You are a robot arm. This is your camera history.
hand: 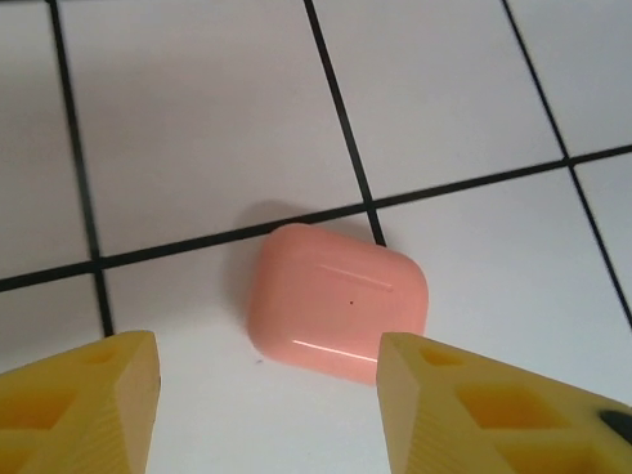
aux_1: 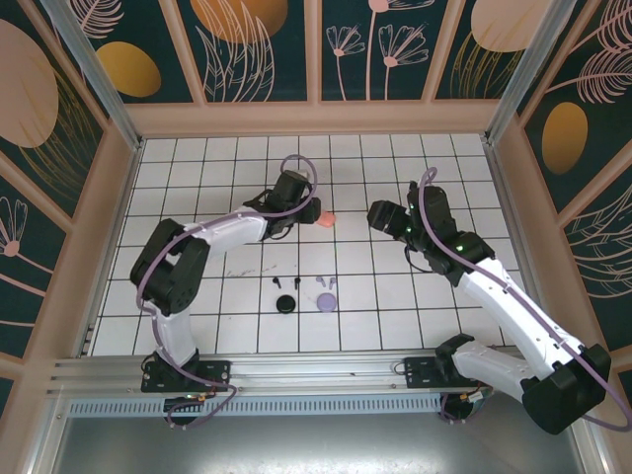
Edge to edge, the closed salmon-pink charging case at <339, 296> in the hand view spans 6.0 cm.
